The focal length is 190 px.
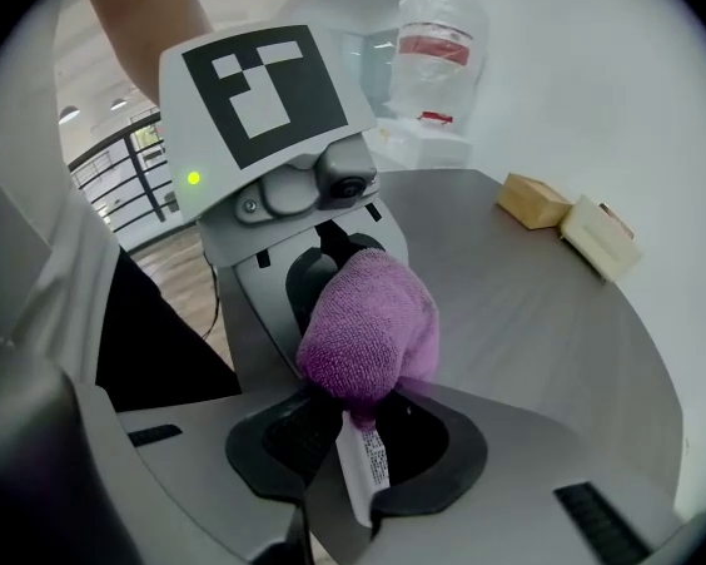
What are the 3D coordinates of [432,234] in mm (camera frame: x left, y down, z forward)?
(-117, -71, 261)

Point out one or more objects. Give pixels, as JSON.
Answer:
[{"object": "fuzzy purple cloth", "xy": [368, 322]}]

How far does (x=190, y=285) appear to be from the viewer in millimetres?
1120

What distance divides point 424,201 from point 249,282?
33.6 centimetres

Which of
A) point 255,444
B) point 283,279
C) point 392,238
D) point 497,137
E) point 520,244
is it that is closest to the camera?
point 255,444

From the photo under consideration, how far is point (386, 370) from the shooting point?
60 millimetres

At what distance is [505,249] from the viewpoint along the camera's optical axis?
259 millimetres

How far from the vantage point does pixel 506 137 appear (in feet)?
1.33

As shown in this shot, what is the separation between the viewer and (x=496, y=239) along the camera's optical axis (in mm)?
274

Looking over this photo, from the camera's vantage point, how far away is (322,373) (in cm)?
6.7

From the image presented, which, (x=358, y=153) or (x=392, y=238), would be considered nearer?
(x=358, y=153)

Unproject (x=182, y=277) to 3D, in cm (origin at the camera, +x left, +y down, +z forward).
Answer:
(129.3, -3.9, 115.1)

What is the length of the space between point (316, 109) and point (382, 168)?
584mm

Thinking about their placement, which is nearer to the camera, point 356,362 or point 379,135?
point 356,362

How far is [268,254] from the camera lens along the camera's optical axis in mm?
108

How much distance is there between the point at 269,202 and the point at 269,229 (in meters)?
0.02

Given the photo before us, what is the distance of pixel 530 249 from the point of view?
271 millimetres

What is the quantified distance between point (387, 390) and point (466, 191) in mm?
503
